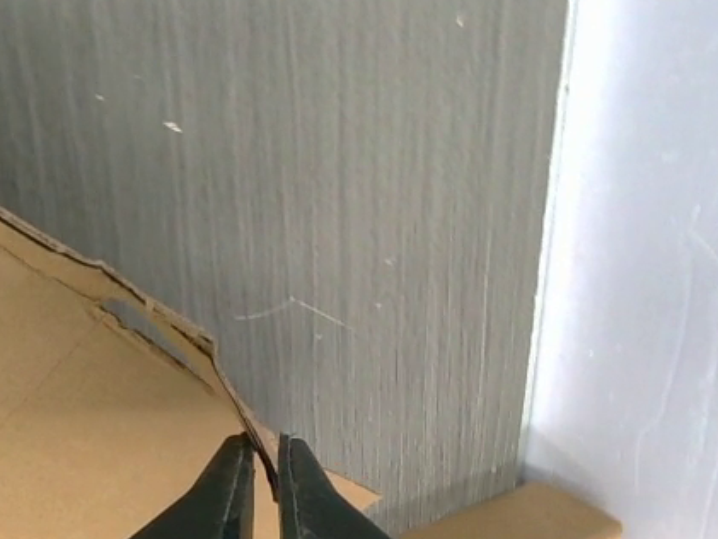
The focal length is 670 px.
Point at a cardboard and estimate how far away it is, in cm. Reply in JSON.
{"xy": [531, 522], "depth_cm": 38.0}
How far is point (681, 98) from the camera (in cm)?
31.3
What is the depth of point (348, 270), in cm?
30.4
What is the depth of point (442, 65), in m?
0.30
